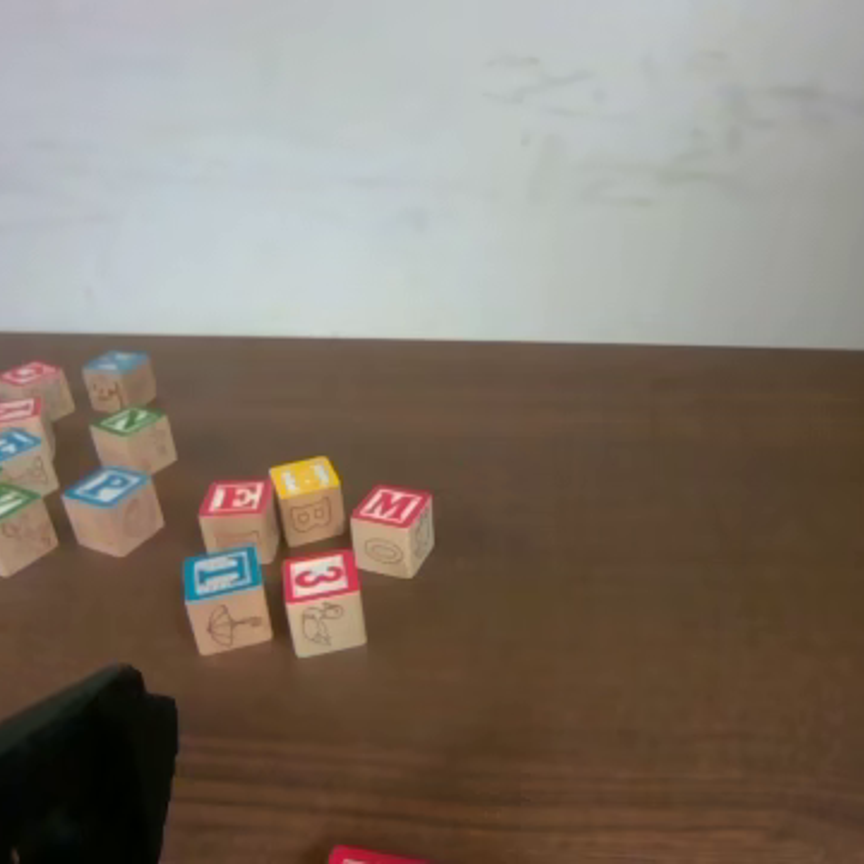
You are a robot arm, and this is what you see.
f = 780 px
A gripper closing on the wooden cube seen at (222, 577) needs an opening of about 3cm.
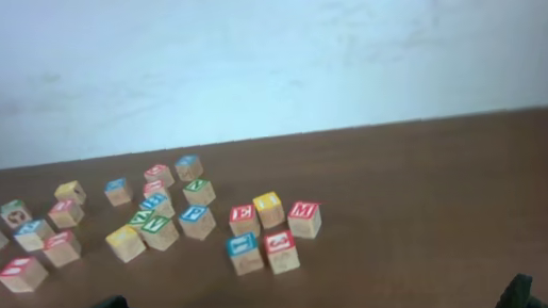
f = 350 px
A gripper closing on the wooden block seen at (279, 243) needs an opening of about 3cm.
